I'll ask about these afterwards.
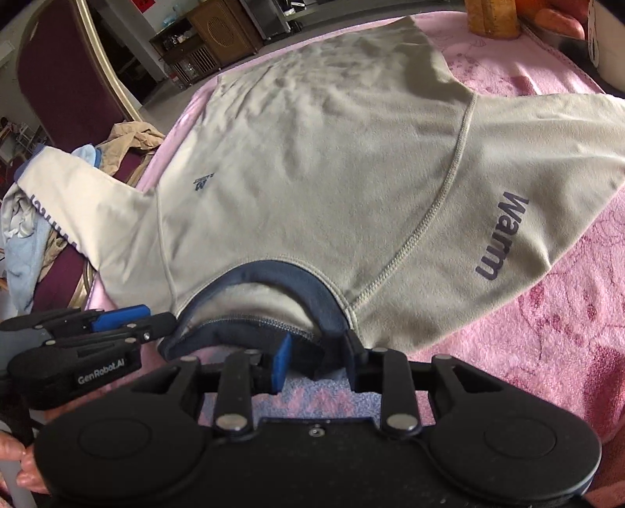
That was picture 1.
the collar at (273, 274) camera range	0.208 meters
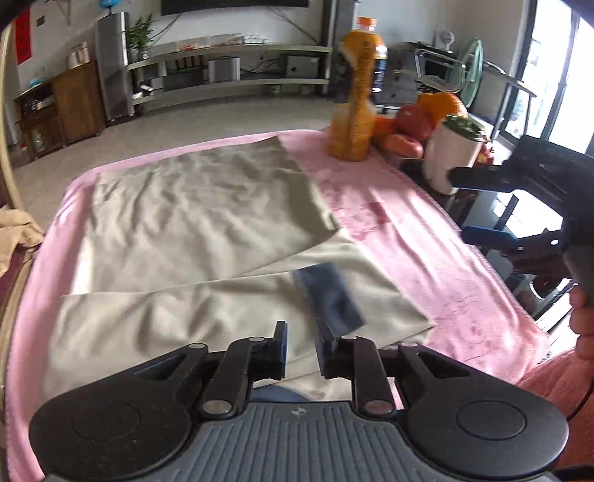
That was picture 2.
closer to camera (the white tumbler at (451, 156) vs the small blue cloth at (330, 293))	the small blue cloth
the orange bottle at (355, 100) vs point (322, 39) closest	the orange bottle at (355, 100)
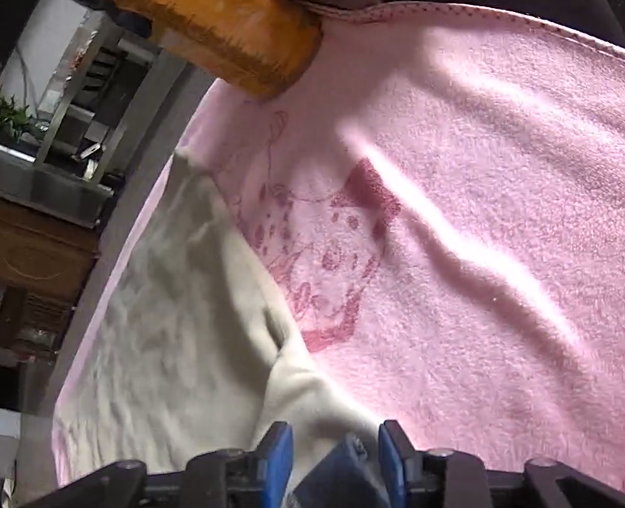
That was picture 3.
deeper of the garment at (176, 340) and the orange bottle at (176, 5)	the garment
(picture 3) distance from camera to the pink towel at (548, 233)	0.167 meters
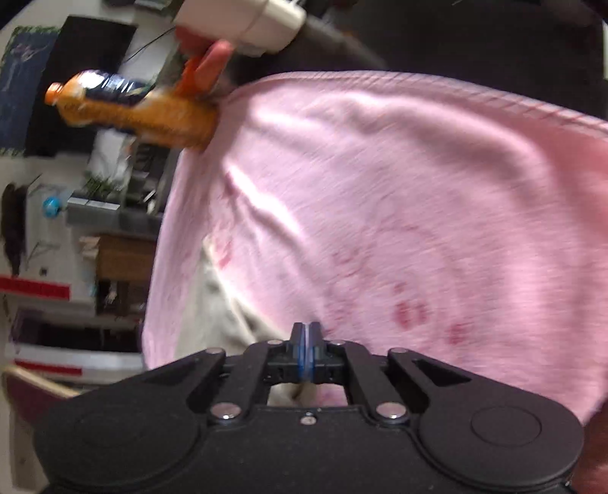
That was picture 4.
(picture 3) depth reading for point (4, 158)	1.921 meters
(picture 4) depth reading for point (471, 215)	0.110 meters
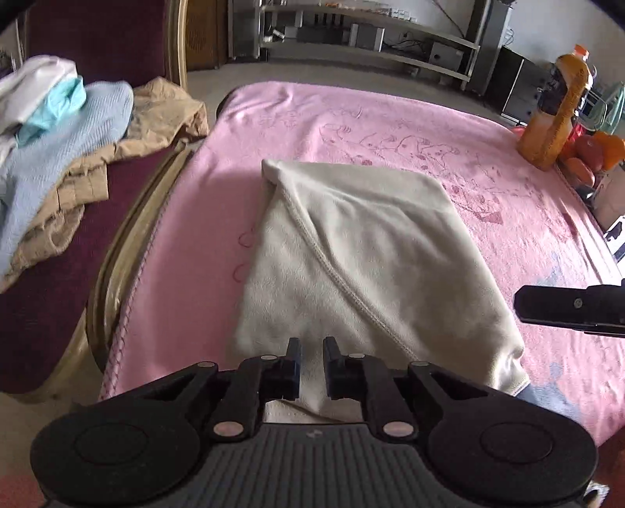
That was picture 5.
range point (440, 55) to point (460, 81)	0.298 meters
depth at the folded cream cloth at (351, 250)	0.213 meters
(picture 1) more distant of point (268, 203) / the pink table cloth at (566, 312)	point (268, 203)
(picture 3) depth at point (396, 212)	0.228 meters
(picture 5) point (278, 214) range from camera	0.221 meters
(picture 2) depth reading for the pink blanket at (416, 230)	0.398 meters
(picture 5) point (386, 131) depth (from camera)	0.403 meters
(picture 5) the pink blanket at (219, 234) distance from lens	0.256 meters
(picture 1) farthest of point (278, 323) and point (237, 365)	point (278, 323)
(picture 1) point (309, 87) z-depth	0.336 meters
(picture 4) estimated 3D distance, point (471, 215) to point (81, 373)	4.346 meters
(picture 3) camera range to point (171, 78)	2.211 meters
